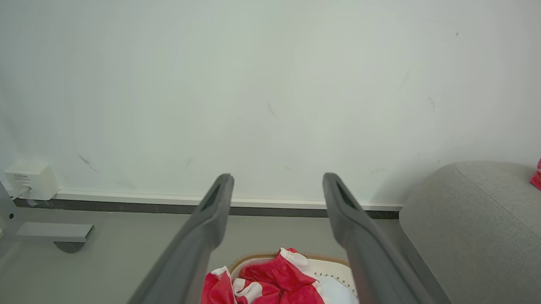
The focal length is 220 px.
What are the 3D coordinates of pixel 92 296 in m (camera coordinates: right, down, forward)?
(-0.405, 0.329, 0.475)

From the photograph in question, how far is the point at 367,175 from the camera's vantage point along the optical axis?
2.327 ft

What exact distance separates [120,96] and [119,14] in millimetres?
175

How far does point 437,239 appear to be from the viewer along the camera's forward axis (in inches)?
20.26

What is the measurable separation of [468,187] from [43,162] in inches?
42.35

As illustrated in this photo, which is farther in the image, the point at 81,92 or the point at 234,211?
the point at 234,211

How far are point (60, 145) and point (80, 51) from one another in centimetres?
26.5

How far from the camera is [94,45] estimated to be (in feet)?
1.543

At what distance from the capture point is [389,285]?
0.054 metres

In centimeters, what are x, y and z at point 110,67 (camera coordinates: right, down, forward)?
(-35.3, -18.7, 49.4)

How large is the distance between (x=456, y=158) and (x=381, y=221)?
32.1cm

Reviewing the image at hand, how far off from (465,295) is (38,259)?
1000 millimetres

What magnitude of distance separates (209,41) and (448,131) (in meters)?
0.703

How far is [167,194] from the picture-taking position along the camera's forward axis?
2.233ft

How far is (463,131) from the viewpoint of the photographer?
65.2 cm

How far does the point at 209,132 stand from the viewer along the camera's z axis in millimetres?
589

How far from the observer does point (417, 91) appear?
578 mm

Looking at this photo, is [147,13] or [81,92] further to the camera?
[81,92]

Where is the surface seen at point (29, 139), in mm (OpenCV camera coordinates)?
(-626, -32, 557)

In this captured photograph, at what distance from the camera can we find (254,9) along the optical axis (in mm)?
463

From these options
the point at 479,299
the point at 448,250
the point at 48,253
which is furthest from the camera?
the point at 48,253

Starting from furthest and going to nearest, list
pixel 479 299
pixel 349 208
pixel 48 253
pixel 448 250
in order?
pixel 48 253 > pixel 448 250 > pixel 479 299 > pixel 349 208

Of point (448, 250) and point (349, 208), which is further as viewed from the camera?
point (448, 250)
